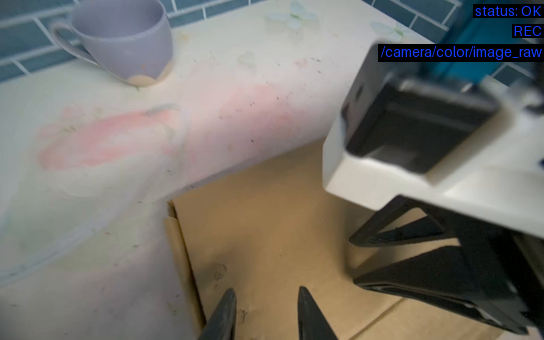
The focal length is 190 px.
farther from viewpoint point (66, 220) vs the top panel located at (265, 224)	point (66, 220)
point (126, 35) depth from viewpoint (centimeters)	30.9
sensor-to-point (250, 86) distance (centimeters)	33.0
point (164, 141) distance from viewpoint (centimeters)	26.9
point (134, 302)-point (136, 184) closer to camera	point (134, 302)
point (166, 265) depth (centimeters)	20.1
